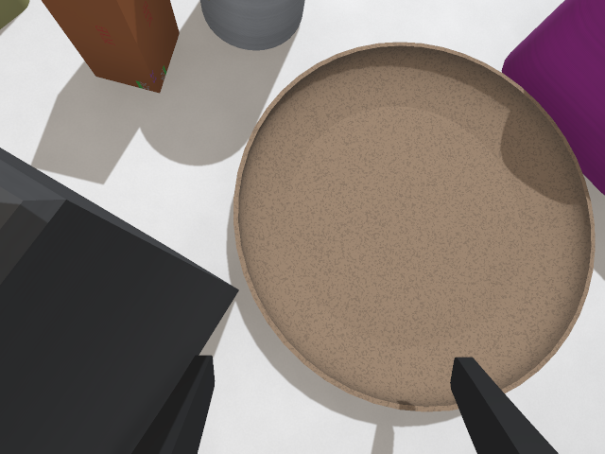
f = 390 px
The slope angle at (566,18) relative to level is 90 deg.
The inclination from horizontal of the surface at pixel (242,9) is 90 deg.
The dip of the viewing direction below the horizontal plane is 78 deg.
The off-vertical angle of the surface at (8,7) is 0 deg.
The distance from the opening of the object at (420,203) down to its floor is 19 millimetres.
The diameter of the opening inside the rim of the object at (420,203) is 166 millimetres.
